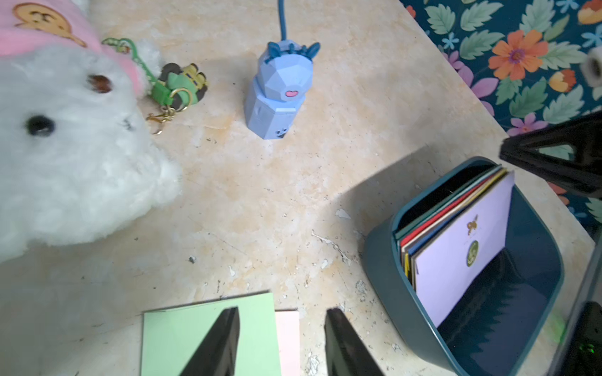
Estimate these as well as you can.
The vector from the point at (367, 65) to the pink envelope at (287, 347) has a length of 43 cm.
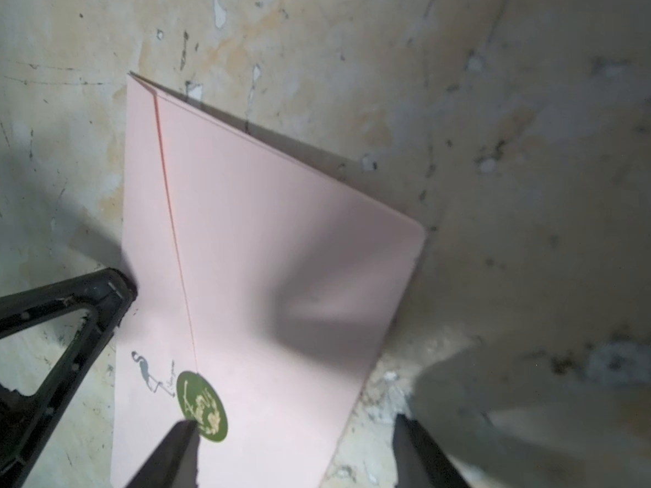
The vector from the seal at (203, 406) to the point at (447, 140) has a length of 13 cm.
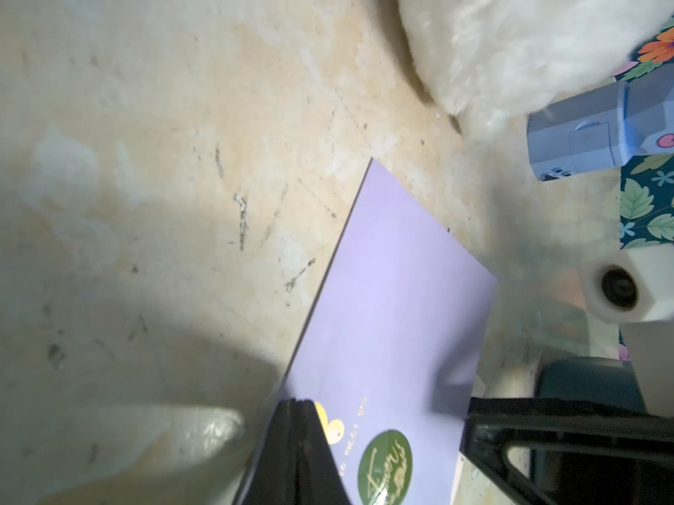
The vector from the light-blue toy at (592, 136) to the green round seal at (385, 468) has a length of 27 cm.
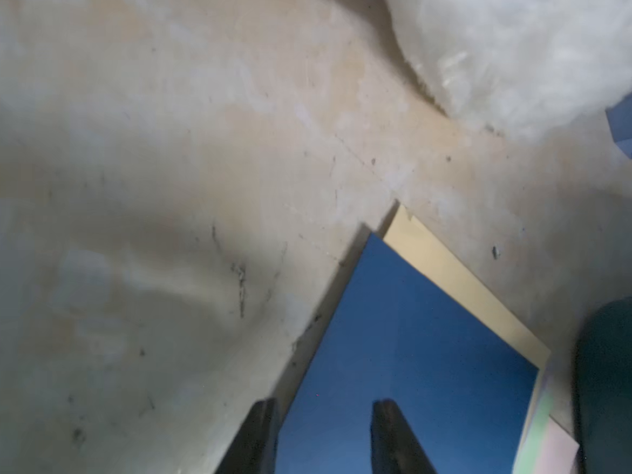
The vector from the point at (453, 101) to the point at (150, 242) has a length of 11 cm.
